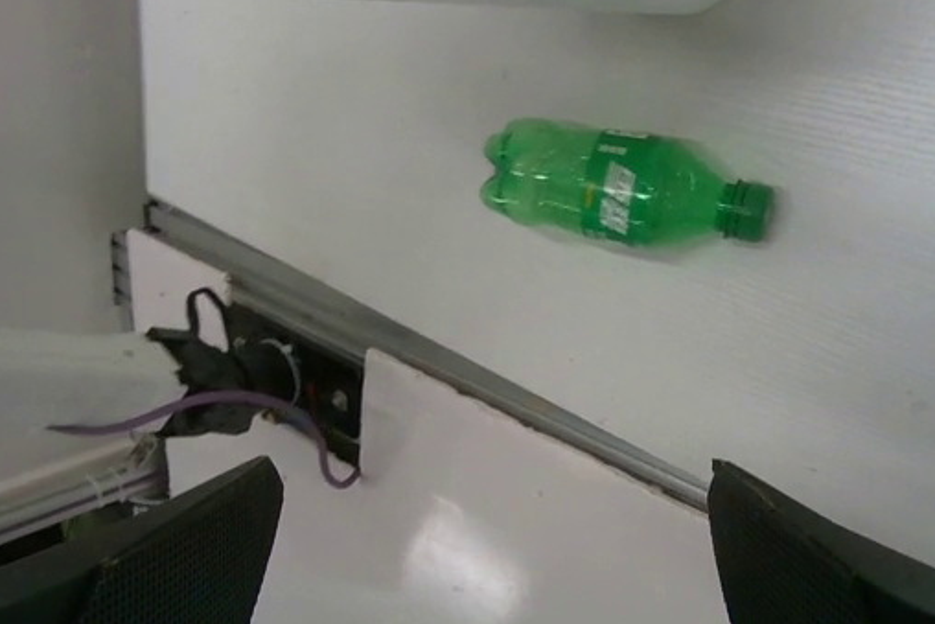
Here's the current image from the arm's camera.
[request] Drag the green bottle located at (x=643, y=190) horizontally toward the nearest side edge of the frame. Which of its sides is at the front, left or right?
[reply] Right
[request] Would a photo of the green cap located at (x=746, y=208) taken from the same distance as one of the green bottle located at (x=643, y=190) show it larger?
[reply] No
